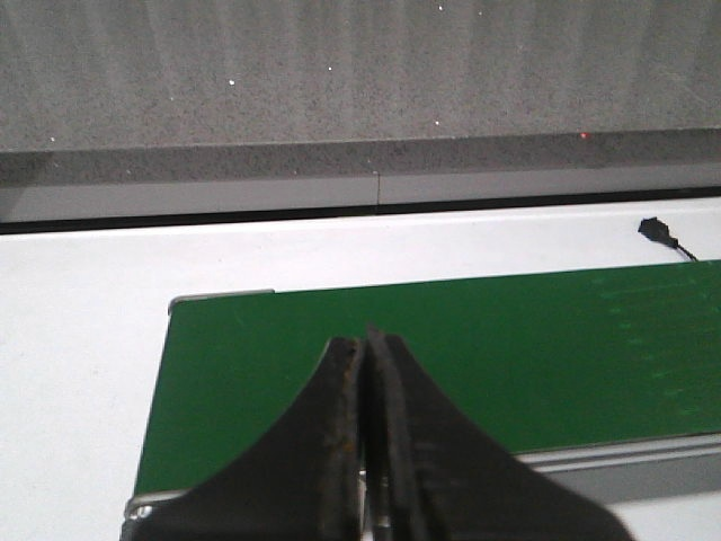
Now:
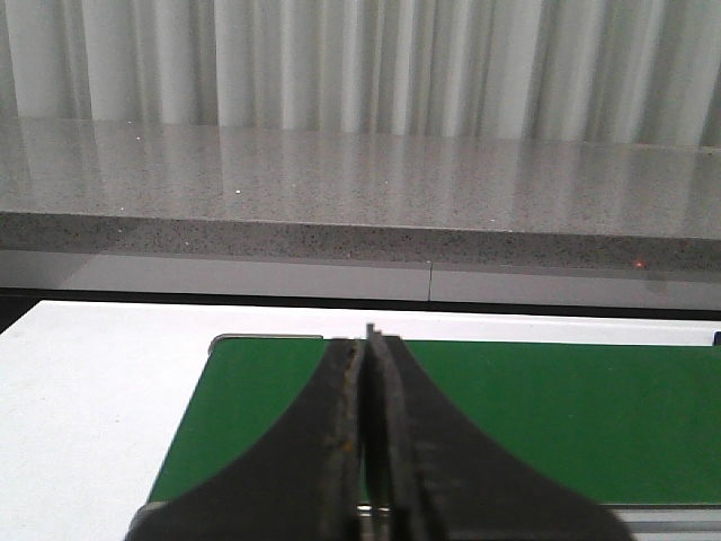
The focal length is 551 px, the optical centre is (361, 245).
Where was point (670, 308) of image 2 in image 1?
[605, 191]
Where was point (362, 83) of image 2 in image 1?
out of view
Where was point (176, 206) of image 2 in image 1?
[109, 130]
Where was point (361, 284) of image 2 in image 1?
[310, 195]
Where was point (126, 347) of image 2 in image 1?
[90, 286]
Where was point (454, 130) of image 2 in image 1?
out of view
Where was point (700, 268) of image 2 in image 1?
[634, 156]
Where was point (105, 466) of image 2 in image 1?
[93, 418]
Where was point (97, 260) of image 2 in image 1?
[39, 194]
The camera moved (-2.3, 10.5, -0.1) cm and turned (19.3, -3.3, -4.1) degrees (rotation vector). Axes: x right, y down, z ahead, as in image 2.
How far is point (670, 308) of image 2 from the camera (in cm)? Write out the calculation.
In image 1: (605, 191)
Lens distortion: small
With the camera's turn undone = (605, 191) rotated by (-19.3, 3.3, 4.1) degrees = (649, 401)
Shift in y = 401 - 308 = 93 px
Pixels from centre = 401 - 245 = 156 px
Depth = (focal length × move down - pixels from centre × move ahead) / shift = (551 × 10.5 - 156 × (-0.1)) / 93 = (5785.5 - (-15.6)) / 93 = 5801.1 / 93 = 62.4 cm
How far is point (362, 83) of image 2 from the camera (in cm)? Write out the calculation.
In image 1: out of view, so can't triangulate
Estimated depth ≈ 106.1 cm
